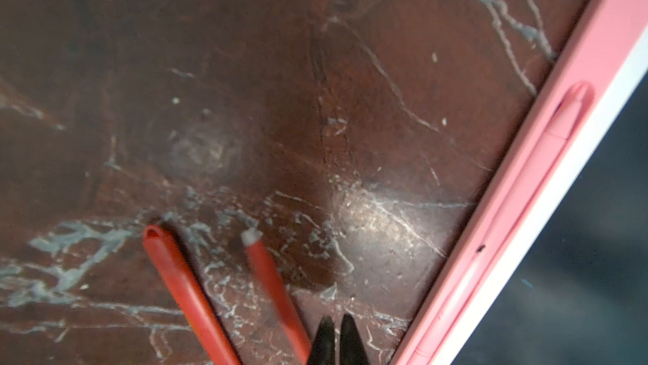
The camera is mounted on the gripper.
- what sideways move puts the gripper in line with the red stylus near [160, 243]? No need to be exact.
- About 6 cm to the left.
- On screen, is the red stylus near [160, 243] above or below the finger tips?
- In the image, the red stylus near [160, 243] is above the finger tips.
